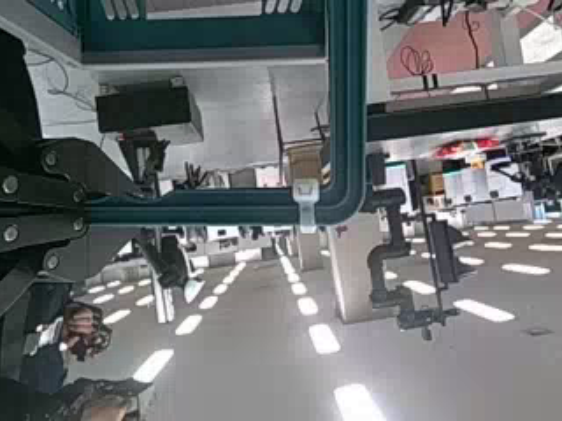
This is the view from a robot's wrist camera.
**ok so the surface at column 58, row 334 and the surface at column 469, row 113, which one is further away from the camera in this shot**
The surface at column 469, row 113

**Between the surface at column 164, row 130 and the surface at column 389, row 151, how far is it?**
158cm

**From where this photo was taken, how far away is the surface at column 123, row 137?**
255cm

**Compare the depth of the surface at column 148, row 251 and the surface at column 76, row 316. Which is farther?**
The surface at column 148, row 251

